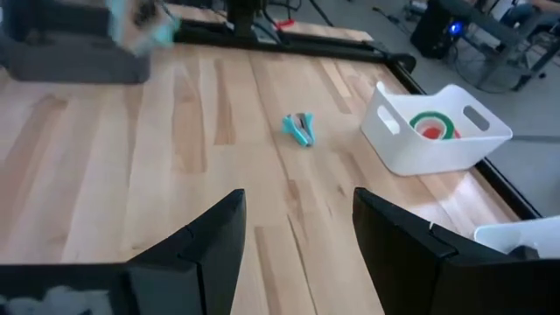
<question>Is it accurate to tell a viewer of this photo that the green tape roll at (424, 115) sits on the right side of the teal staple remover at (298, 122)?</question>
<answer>Yes</answer>
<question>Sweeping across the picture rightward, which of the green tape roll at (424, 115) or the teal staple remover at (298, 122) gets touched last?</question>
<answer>The green tape roll</answer>
